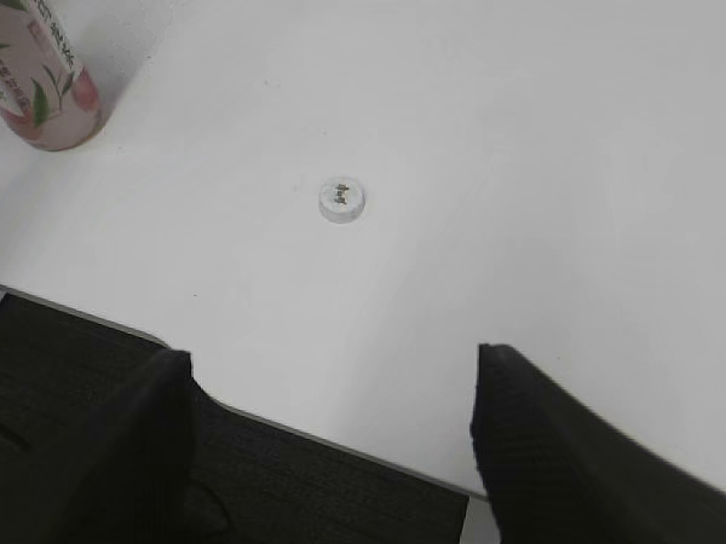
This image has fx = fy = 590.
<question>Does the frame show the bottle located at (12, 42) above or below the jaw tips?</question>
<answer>above</answer>
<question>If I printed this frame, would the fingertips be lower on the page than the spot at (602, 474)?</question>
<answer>no</answer>
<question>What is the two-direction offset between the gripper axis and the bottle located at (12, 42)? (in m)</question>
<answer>left by 0.184 / up by 0.049</answer>
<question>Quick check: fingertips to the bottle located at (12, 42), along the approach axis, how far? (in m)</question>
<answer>0.280</answer>
